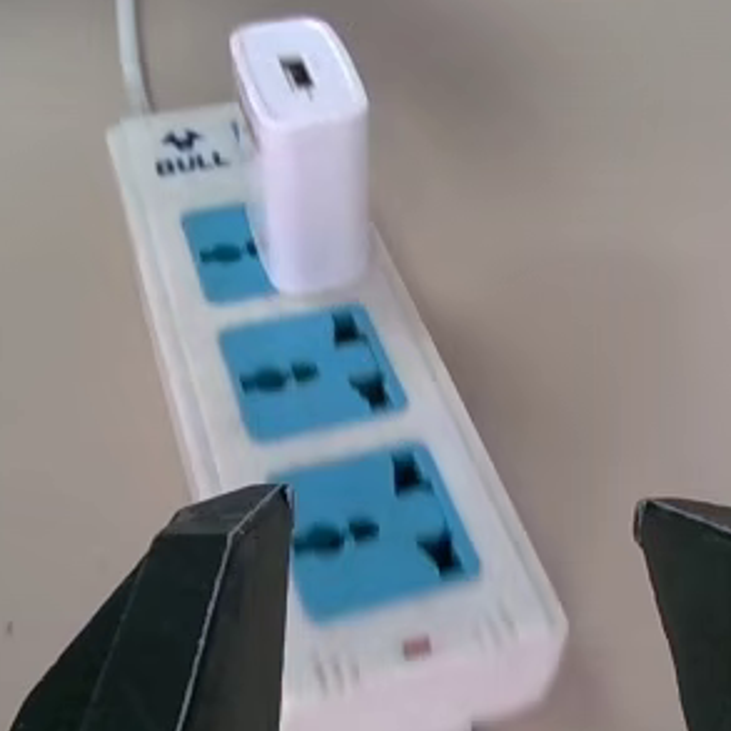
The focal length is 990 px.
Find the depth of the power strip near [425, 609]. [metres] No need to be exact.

0.17 m

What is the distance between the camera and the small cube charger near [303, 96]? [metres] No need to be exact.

0.20 m

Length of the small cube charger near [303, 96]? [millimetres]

58 mm

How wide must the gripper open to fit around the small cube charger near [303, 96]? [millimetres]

24 mm

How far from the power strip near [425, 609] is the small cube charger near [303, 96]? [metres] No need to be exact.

0.10 m

